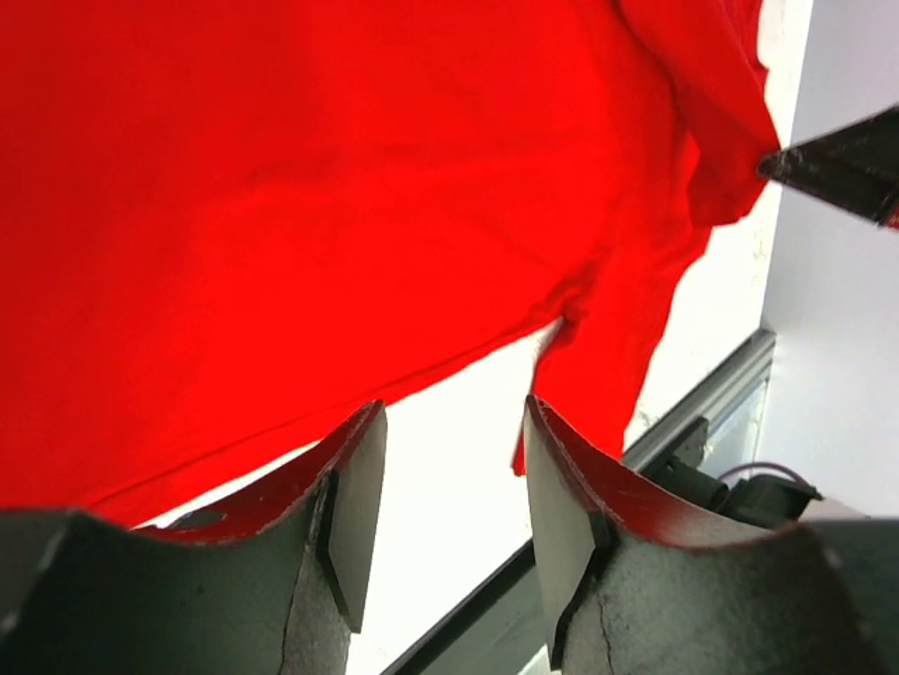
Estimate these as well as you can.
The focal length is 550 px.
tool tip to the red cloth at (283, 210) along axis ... 0.11 m
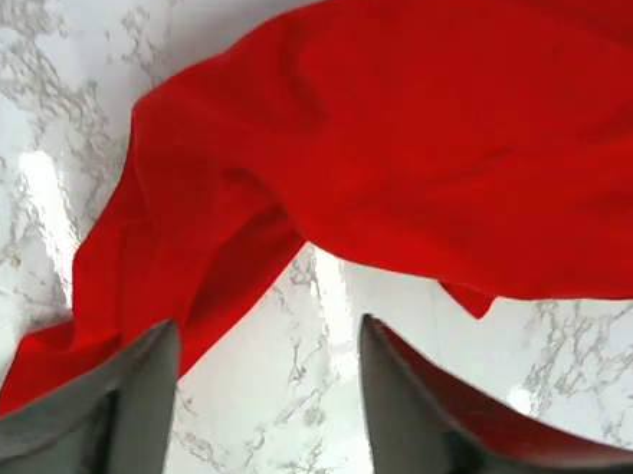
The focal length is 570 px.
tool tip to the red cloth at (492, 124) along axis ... 0.13 m
